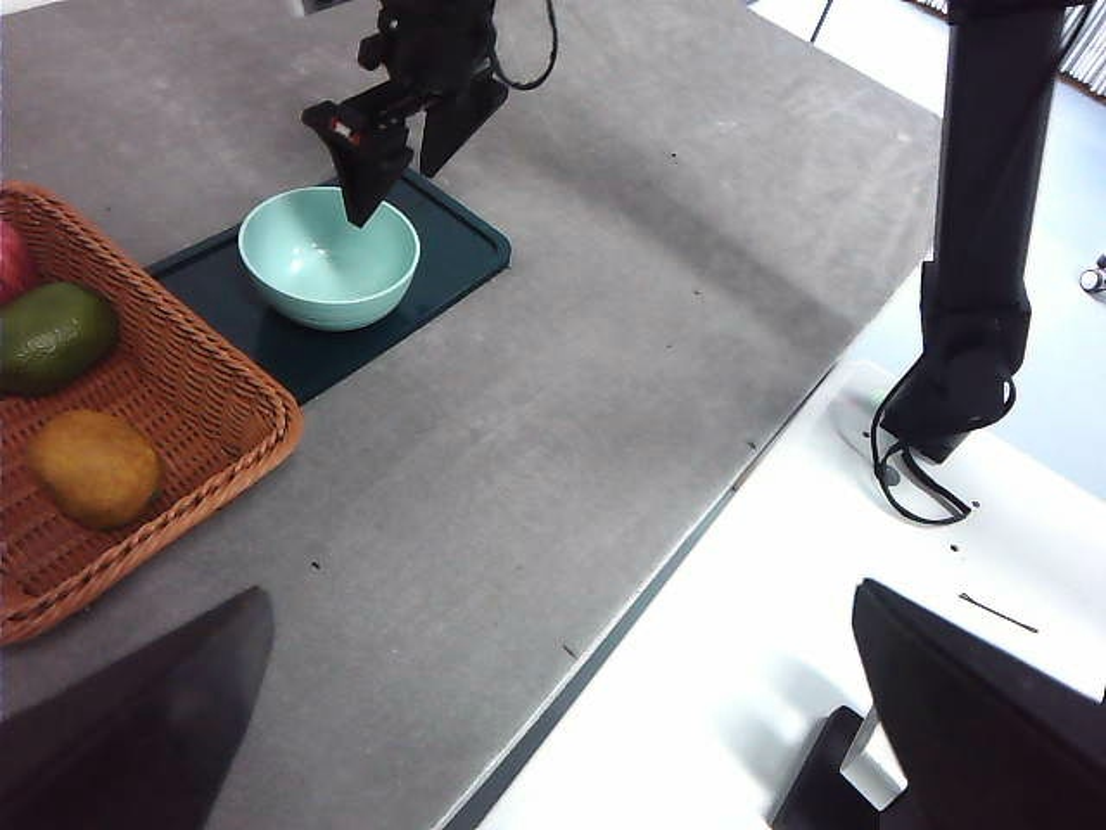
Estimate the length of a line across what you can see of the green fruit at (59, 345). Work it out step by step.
Actual size ≈ 6.5 cm
Opposite edges: (59, 282), (59, 389)
Size in pixels = 389 - 282 = 107 px
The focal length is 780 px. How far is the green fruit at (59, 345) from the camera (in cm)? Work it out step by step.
Depth = focal length × actual size / size in pixels = 780 × 6.5 / 107 = 47.4 cm
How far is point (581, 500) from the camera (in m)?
0.532
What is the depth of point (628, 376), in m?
0.609
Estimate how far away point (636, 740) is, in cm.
44.3
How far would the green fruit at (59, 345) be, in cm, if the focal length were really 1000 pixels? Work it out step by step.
Depth = focal length × actual size / size in pixels = 1000 × 6.5 / 107 = 60.7 cm
